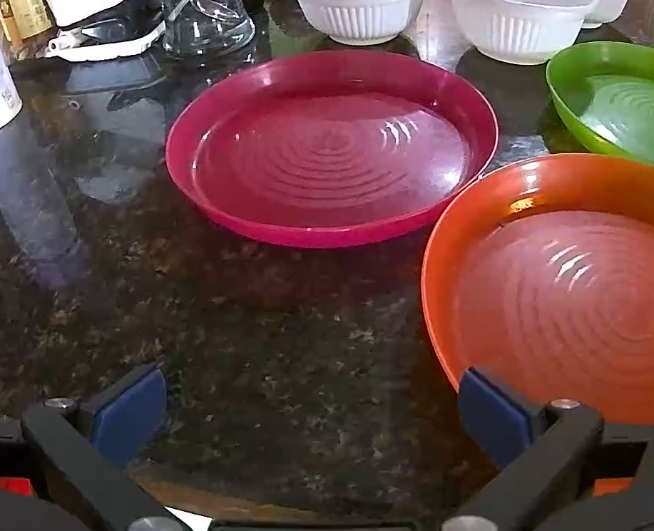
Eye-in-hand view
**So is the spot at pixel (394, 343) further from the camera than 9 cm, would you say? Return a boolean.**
True

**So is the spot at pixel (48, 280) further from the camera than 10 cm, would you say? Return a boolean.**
True

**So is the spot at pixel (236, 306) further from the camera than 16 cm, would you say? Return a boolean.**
True

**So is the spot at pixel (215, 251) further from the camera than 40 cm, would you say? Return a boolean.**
False

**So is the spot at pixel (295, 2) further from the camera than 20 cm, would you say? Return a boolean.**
True

